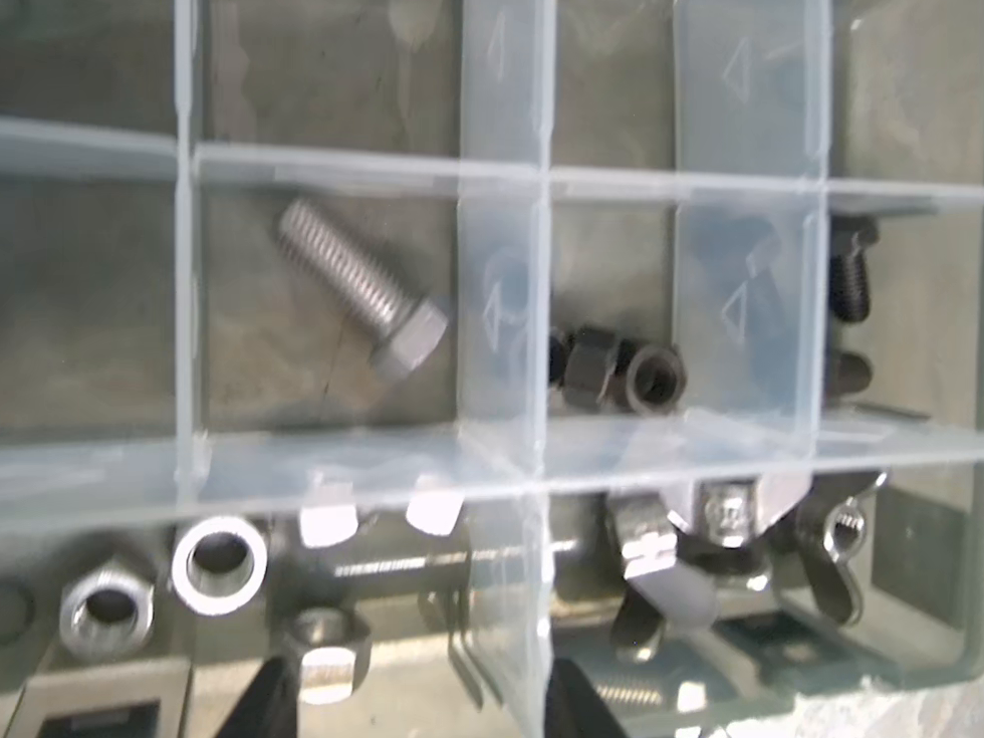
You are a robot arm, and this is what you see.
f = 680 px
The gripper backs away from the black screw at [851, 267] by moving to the left.
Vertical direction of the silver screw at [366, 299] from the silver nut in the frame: up
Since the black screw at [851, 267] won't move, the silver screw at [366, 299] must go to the right in the image to meet it.
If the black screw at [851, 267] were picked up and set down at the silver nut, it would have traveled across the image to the left.
